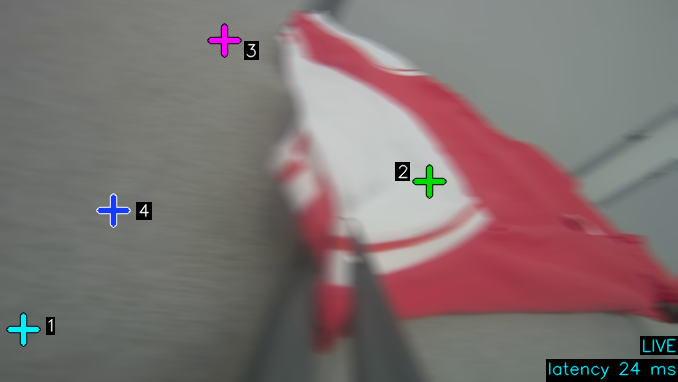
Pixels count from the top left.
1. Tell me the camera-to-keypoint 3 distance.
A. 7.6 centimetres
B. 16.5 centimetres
B
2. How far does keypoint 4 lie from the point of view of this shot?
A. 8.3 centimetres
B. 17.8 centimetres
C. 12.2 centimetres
A
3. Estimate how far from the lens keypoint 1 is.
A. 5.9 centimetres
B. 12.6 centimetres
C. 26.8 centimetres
A
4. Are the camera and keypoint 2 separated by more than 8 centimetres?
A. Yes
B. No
A
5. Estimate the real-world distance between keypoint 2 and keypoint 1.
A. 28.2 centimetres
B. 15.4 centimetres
B
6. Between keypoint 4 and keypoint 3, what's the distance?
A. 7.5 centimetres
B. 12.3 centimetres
B
